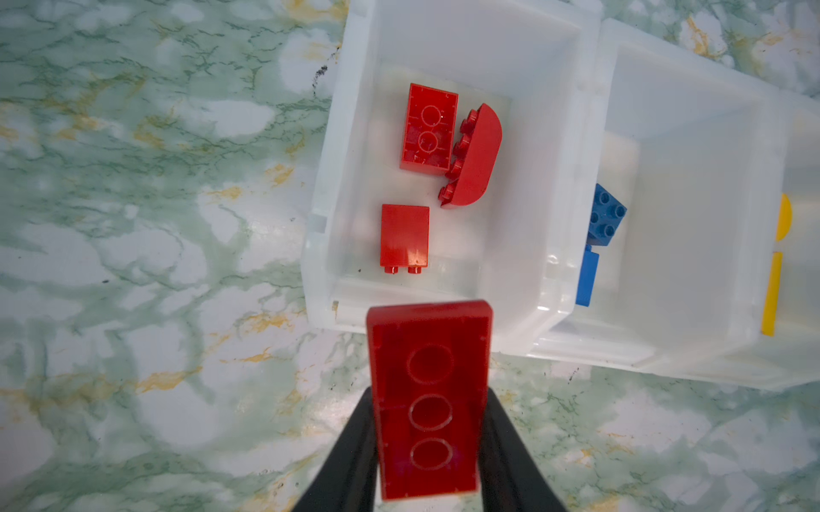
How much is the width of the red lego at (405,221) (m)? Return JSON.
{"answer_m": 0.031}

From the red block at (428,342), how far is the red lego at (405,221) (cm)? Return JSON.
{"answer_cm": 12.4}

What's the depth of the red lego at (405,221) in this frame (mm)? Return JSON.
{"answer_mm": 190}

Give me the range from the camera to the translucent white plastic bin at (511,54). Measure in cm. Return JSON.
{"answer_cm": 16.7}

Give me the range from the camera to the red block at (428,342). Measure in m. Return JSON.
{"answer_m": 0.071}

